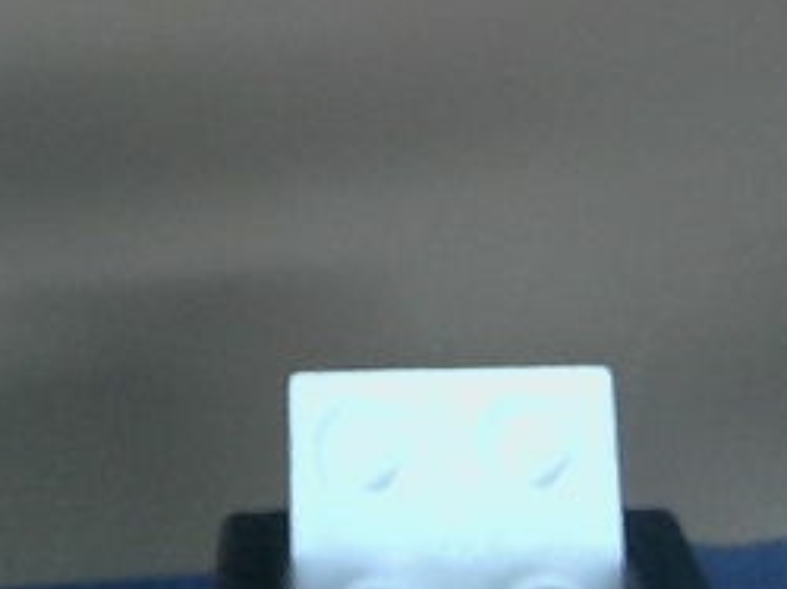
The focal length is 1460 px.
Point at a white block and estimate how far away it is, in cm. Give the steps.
Location: (458, 496)
Endpoints: (295, 546), (622, 541)
Apparent size = sqrt((622 - 295)^2 + (546 - 541)^2) = 327 px
Physical size ≈ 3.1 cm
Depth = focal length * physical size / apparent size = 1460 * 3.1 / 327 = 13.8 cm
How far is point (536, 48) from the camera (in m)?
0.28
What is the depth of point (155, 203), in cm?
27.1
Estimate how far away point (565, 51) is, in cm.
27.5
